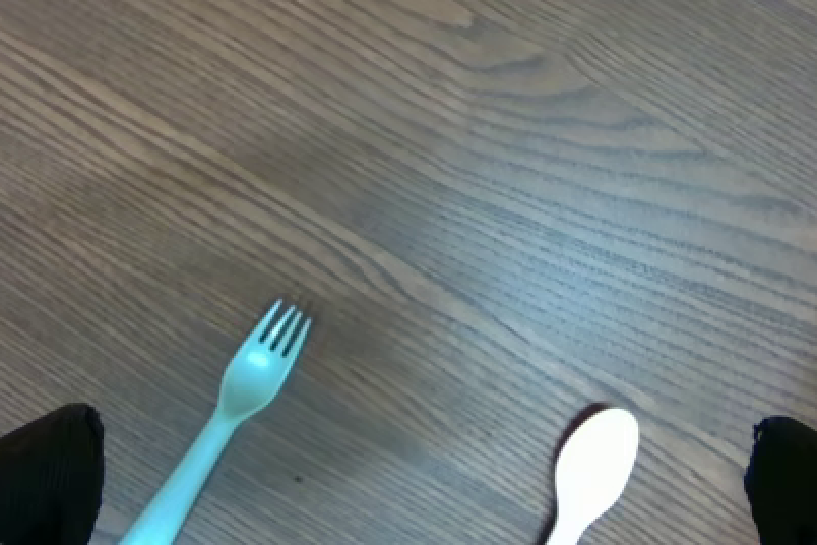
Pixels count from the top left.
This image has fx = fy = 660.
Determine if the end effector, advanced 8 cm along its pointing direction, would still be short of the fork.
Yes
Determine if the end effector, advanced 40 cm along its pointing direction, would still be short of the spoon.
No
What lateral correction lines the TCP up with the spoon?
Right 7.8 cm
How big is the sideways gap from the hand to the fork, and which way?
Left 7.5 cm
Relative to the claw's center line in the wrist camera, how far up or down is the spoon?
Down 16.5 cm
